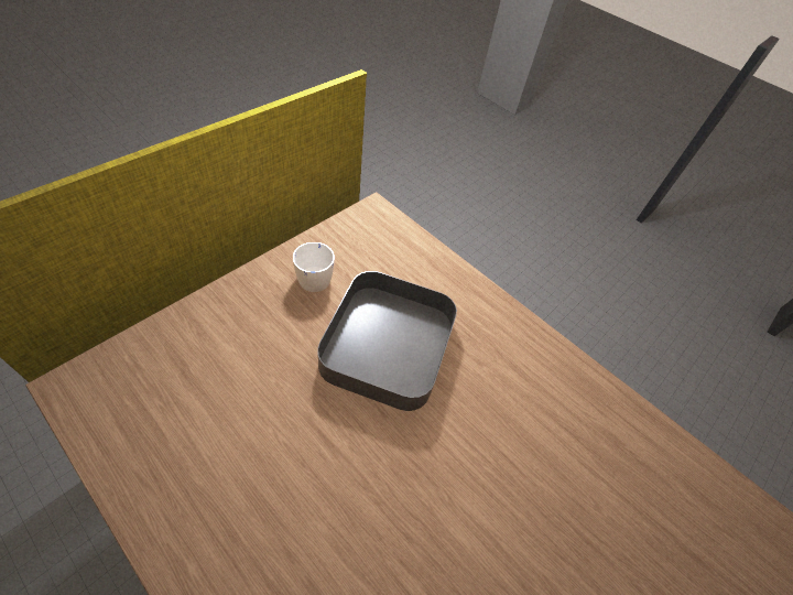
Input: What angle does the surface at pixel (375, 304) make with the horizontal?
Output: 0°.
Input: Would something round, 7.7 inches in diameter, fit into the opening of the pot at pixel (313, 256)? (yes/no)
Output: No.
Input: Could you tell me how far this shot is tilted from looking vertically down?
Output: 38°.
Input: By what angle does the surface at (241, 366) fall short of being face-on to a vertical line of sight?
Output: 0°.
